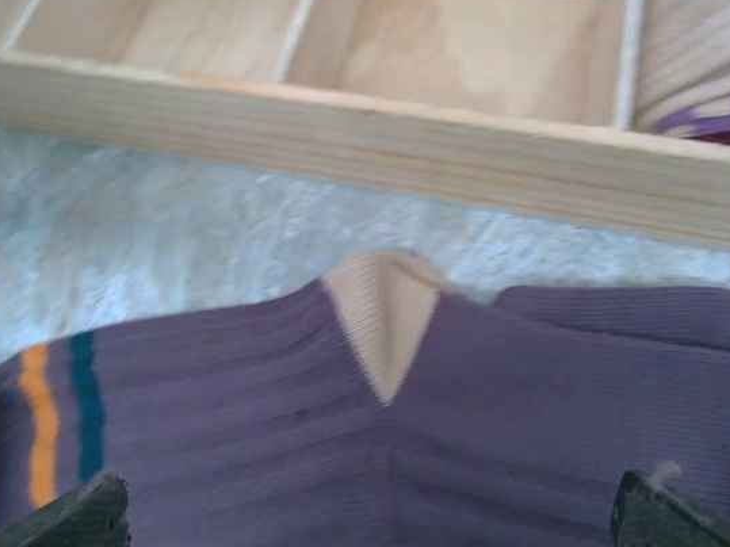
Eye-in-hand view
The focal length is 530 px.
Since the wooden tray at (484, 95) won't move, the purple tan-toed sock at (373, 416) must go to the right in the image to meet it.
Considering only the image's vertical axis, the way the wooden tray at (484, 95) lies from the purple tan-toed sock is up.
